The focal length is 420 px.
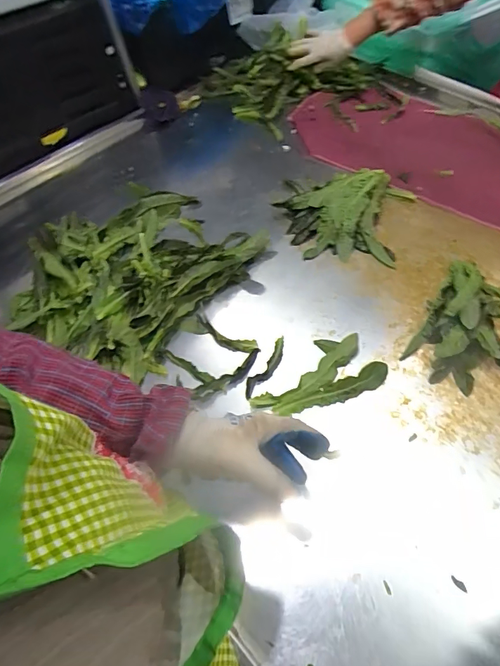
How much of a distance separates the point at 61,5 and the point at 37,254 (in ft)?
1.671

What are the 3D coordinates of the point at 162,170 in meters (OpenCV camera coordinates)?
(-0.186, -0.363, 0.934)

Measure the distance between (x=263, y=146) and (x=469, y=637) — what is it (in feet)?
2.964

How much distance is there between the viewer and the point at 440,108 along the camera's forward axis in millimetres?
923

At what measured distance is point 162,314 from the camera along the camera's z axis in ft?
2.183

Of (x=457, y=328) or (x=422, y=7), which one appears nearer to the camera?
(x=457, y=328)

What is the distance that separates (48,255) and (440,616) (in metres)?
0.773

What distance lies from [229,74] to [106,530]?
1076 millimetres

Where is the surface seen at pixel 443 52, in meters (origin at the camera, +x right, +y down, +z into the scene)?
(0.498, -0.723, 0.993)

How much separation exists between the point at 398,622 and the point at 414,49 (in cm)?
118.2

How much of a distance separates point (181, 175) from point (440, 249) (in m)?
0.572

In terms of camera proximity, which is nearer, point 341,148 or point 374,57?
point 341,148

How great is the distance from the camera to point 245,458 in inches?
15.59

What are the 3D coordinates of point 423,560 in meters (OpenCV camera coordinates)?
(0.209, 0.270, 0.488)

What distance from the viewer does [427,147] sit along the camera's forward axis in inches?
33.92

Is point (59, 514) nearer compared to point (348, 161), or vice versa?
point (59, 514)

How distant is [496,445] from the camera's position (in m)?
0.527

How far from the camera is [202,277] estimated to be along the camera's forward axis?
692 mm

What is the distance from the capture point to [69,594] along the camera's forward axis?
0.226 m

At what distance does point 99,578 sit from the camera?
0.243m

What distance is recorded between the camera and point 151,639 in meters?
0.263

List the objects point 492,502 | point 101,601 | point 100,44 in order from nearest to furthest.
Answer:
1. point 101,601
2. point 492,502
3. point 100,44

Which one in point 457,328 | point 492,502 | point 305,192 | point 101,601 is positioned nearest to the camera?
point 101,601
